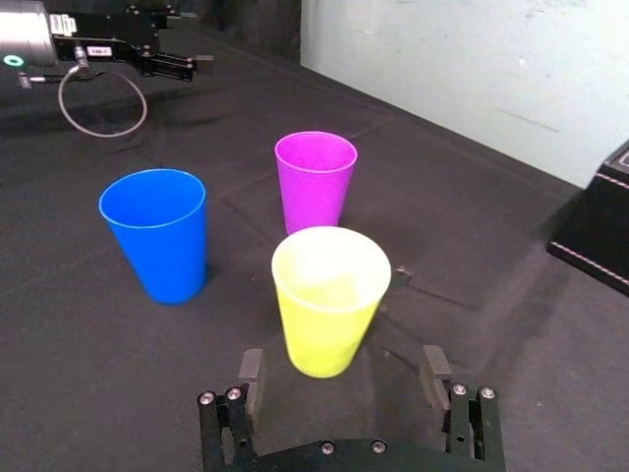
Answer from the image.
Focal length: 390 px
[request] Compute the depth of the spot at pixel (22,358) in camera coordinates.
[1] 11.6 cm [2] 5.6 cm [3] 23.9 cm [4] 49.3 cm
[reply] 3
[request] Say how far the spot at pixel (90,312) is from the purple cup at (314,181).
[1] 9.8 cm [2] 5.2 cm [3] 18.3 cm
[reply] 3
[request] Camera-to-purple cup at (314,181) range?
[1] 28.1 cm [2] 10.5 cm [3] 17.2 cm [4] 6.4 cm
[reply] 1
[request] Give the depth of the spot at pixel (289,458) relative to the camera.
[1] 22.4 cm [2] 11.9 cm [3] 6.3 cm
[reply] 2
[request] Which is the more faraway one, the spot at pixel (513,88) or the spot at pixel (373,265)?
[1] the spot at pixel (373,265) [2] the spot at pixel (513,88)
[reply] 2
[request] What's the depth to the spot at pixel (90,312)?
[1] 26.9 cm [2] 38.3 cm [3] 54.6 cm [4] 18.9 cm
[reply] 1
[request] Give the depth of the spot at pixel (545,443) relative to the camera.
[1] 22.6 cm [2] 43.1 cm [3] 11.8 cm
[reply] 1
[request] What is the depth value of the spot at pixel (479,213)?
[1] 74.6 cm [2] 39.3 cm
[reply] 2
